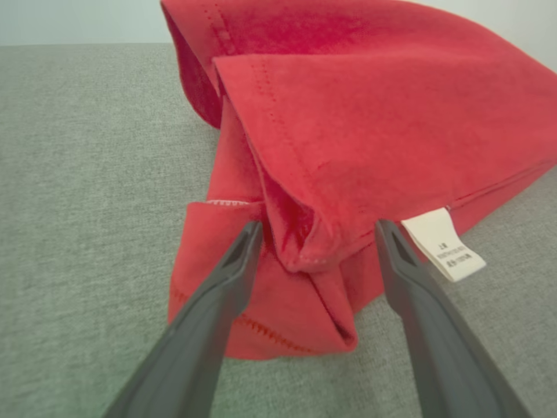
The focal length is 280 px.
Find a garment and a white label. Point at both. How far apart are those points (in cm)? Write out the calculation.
Garment: at (391, 118), depth ≈ 12.6 cm
White label: at (458, 262), depth ≈ 11.6 cm
Difference in the image plane ≈ 6.8 cm
Depth difference = 12.6 − 11.6 = 1.0 cm
Straight-line distance = √(difference in the image plane² + depth difference²) = √(6.8² + 1.0²) = 6.9 cm
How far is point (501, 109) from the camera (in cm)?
16.0
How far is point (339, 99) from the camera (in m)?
0.116
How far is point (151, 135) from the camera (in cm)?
16.1
